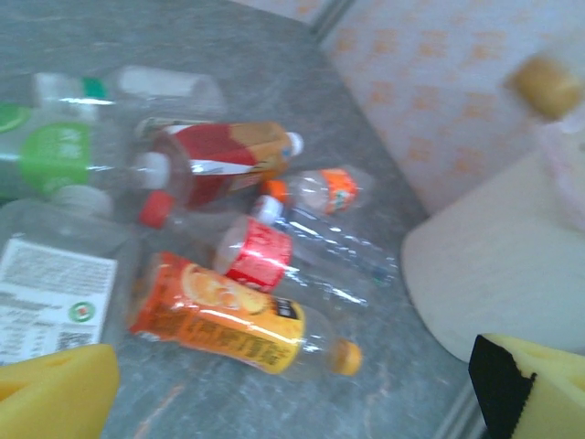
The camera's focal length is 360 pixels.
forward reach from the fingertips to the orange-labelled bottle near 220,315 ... 0.13 meters.
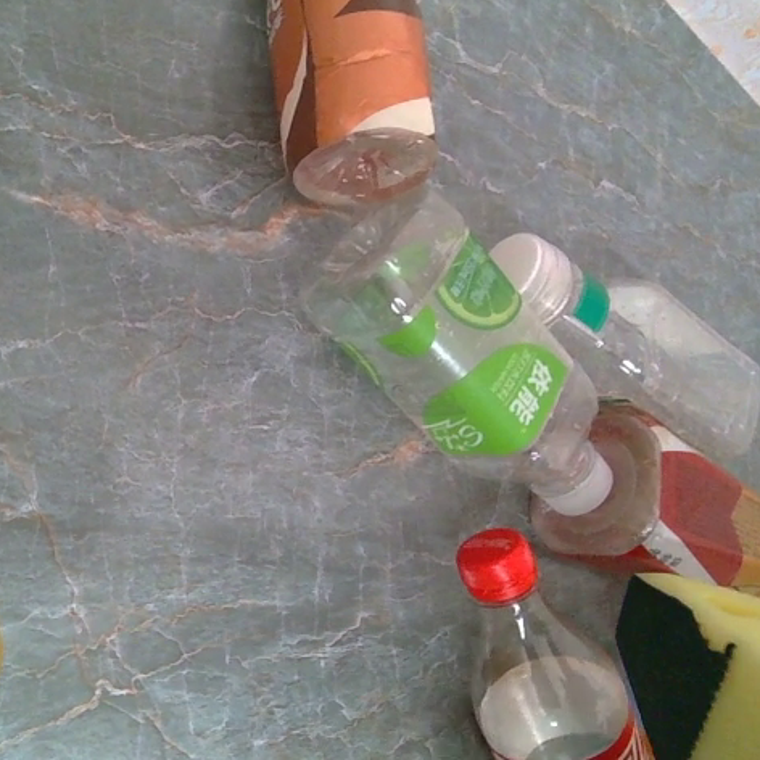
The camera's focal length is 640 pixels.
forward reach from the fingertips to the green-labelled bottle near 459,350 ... 0.14 meters.
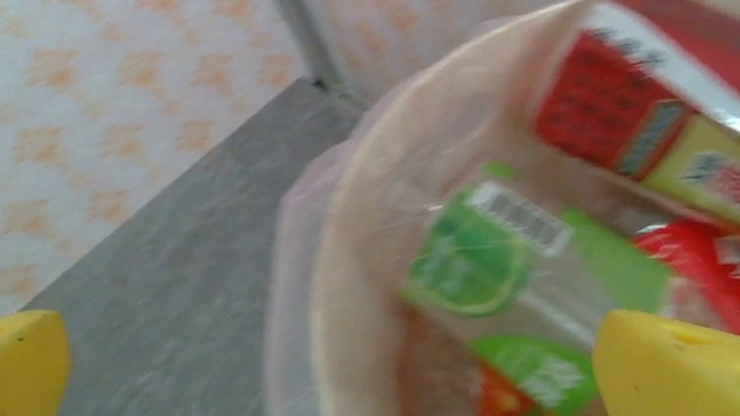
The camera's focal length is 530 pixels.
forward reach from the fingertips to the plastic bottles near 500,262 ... 0.08 meters.
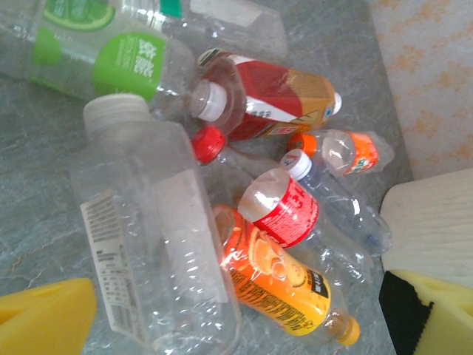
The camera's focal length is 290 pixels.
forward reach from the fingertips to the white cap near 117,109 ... 0.11 meters.
